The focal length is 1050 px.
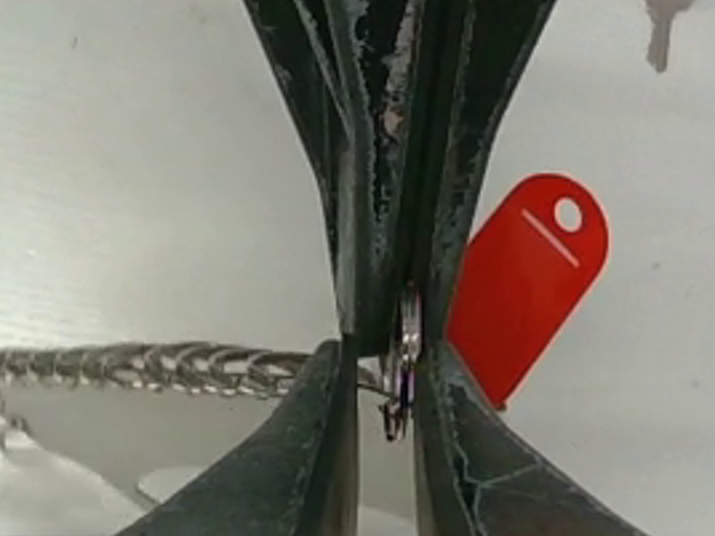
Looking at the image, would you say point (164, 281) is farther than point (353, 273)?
Yes

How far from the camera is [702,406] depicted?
345mm

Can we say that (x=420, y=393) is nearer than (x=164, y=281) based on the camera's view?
Yes

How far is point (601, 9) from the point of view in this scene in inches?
15.78

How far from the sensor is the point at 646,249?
0.36 meters

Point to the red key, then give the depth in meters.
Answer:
(521, 278), 0.174 meters

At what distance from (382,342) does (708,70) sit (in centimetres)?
29.7

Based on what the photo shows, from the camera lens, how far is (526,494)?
90 mm

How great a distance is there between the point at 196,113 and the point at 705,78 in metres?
0.20

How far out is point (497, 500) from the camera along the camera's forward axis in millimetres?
89

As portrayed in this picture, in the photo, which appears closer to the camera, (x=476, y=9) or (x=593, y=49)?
(x=476, y=9)

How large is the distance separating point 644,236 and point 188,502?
30.1 centimetres

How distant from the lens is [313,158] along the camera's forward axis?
0.17 m

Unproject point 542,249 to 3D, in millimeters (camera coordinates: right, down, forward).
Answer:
(31, -3, 174)

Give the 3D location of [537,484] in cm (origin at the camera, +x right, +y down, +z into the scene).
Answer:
(1.6, 1.9, 9.3)

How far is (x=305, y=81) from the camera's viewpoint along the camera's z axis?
167mm

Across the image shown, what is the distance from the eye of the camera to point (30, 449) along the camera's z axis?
29.5 cm

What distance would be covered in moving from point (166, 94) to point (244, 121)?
0.03 m

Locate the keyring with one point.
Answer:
[121, 372]
